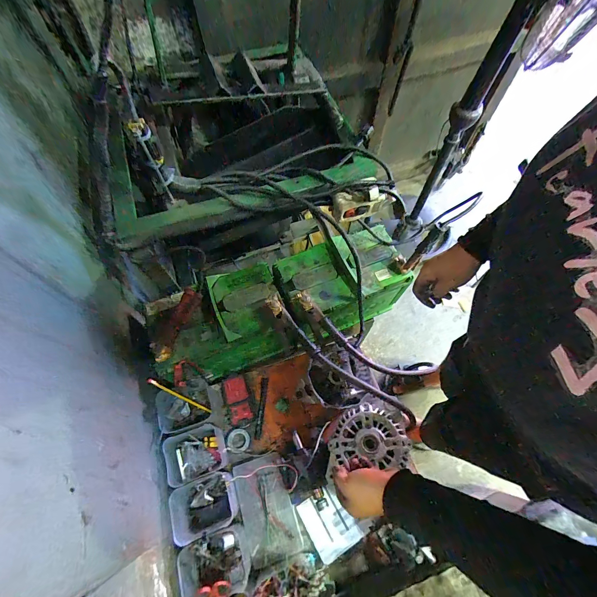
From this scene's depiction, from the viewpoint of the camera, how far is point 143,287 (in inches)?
30.94

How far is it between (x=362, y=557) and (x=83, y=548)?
1.599ft

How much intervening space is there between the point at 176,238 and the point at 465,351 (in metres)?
0.743

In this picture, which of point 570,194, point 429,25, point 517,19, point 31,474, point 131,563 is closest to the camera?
point 570,194

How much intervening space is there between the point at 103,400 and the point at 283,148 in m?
0.669

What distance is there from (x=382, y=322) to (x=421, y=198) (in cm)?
56.8

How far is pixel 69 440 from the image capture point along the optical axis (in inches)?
14.55

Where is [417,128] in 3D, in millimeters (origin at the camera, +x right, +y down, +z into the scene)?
(516, -740, 1324)

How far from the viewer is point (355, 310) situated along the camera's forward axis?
762 millimetres

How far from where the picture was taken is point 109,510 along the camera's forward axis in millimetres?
402

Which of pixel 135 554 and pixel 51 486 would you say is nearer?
pixel 51 486

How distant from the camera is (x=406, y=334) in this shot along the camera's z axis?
1277mm

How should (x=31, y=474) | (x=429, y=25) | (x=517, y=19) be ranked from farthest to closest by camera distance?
(x=429, y=25)
(x=517, y=19)
(x=31, y=474)

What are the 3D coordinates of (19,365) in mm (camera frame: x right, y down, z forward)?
(-311, 74, 339)

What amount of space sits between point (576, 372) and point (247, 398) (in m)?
0.608

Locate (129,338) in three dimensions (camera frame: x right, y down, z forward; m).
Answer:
(-0.345, 0.082, 0.622)

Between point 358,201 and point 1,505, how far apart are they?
62.3 centimetres

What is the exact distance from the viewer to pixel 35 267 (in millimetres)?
416

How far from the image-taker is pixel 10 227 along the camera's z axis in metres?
0.394

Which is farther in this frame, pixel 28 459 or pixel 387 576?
pixel 387 576

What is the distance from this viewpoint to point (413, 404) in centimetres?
112.0

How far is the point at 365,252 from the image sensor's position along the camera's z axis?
729 millimetres
